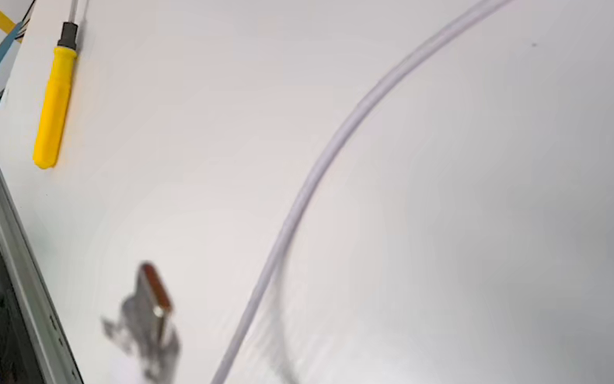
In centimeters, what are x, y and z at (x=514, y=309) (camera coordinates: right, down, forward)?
(5.0, 2.8, 16.7)

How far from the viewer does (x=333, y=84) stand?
8.60 inches

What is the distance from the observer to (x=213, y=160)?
0.254 meters

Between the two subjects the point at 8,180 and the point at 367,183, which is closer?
the point at 367,183

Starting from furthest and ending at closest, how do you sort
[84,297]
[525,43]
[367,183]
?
[84,297] > [367,183] > [525,43]

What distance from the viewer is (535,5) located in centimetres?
17.9

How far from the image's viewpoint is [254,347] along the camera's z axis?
0.217 metres

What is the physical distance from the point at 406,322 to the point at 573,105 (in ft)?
0.236

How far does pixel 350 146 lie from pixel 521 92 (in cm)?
5.4

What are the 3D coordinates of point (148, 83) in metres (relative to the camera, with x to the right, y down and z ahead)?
(-0.095, -0.062, 0.306)

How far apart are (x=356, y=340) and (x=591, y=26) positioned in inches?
4.19

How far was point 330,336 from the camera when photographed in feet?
0.649

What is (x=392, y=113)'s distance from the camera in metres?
0.200

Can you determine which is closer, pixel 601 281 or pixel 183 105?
pixel 601 281

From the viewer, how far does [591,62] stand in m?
0.168

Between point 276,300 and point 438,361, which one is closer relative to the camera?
point 438,361

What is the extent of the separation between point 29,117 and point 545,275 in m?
0.415

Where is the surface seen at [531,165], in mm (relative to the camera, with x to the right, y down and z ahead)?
(56, -8, 172)

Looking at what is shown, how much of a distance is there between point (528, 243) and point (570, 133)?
0.095 ft

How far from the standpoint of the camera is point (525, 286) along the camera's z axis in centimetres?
16.7

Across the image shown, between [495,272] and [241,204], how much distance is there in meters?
0.101

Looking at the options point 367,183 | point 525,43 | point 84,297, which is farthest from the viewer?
point 84,297

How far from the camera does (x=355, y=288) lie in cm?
19.6
